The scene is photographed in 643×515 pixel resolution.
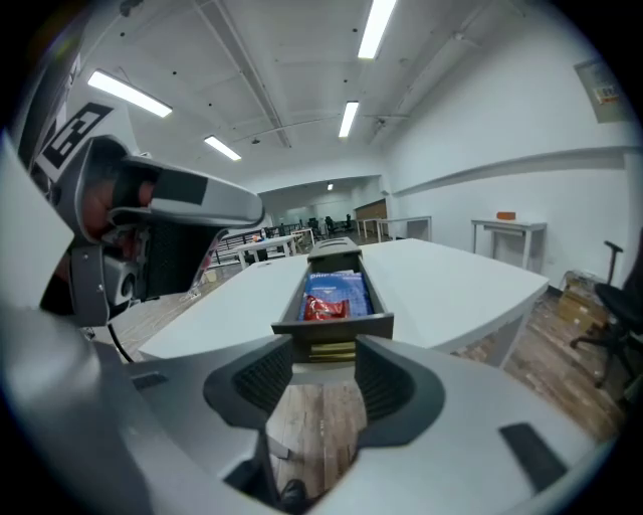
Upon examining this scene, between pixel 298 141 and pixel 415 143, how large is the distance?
315.6 centimetres

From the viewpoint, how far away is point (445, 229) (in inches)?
98.89

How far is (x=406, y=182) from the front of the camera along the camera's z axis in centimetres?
331.1

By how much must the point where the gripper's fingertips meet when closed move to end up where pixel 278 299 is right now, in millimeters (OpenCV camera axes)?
(-84, 26, 199)

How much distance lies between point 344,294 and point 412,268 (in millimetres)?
235

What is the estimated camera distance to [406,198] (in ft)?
11.954

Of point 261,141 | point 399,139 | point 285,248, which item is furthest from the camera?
point 261,141

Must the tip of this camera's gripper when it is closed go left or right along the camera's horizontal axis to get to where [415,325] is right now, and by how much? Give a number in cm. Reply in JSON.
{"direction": "right", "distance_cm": 12.2}

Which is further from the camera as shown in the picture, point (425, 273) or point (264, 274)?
point (264, 274)

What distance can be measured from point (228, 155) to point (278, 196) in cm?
287.3

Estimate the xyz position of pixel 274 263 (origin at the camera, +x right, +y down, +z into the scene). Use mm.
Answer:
(-206, 7, 636)

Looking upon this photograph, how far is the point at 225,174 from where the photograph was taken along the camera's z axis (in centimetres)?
405.7

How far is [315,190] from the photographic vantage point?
18.227ft

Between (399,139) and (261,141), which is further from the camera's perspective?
(261,141)

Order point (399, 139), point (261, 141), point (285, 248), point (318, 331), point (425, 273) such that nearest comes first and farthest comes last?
point (318, 331), point (425, 273), point (285, 248), point (399, 139), point (261, 141)

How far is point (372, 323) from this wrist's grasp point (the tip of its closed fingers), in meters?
0.050

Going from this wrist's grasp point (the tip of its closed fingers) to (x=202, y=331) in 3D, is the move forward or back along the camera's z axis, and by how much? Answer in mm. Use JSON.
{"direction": "forward", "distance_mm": 102}

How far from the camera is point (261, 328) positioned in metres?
0.212

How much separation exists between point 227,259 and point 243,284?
575.7 centimetres

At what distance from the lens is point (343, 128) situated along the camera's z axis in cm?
255.5

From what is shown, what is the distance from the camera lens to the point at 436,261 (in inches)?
14.09

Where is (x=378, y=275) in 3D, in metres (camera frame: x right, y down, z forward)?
(0.129, 0.032, 0.339)

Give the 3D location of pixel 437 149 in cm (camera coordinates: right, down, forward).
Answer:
(208.5, -203.4, 198.9)

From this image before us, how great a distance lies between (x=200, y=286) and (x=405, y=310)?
4.149 m

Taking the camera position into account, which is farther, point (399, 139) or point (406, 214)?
point (406, 214)

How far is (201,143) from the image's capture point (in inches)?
105.34

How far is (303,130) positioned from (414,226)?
12.696 ft
